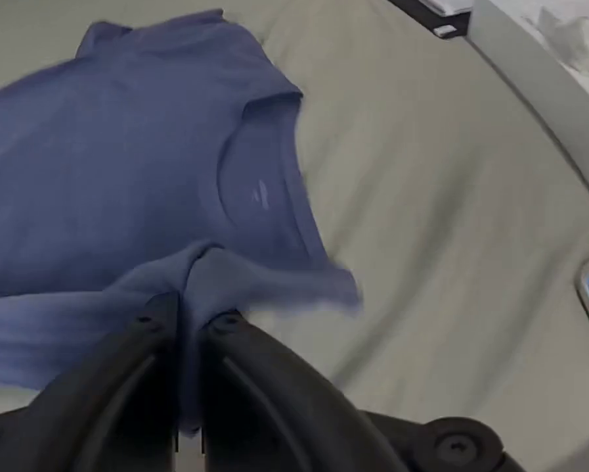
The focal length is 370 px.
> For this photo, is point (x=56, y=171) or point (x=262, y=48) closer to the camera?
point (x=56, y=171)
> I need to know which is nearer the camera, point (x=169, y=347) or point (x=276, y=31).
point (x=169, y=347)
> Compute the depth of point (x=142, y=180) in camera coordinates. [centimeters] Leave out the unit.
29.8
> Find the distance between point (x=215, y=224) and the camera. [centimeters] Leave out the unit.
27.9
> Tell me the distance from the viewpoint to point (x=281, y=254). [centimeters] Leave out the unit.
26.9
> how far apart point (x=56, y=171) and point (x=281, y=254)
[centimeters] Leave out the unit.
23.2
